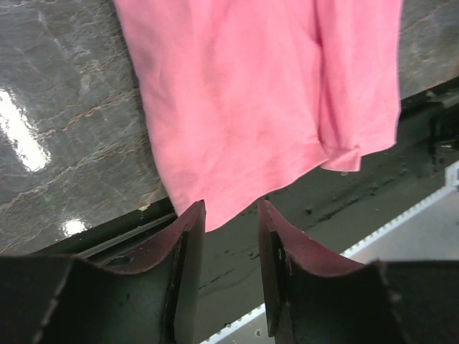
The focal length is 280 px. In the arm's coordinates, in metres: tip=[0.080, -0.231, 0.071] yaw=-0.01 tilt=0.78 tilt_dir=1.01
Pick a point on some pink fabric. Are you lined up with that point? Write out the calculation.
Pink fabric: pixel (263, 91)
Going straight down, the gripper lands at: (196, 184)
Offset right in the picture ≈ 0.052 m
Offset up in the picture ≈ 0.064 m
Picture right, in the arm's axes = (cos(yaw), sin(yaw)) = (cos(-0.01), sin(-0.01)) = (1.000, -0.010)
Picture up, in the arm's axes = (-sin(yaw), cos(yaw)) = (0.010, 1.000)
Move = offset right × picture right + offset up × picture up = 0.052 × (1.000, -0.010) + 0.064 × (0.010, 1.000) = (0.053, 0.063) m
Target = tip + move = (0.080, -0.231) + (0.053, 0.063) = (0.133, -0.168) m
Distance to move = √(0.053² + 0.063²) = 0.082 m
Lined up (within 0.02 m)? 0.082 ≥ 0.02, so no
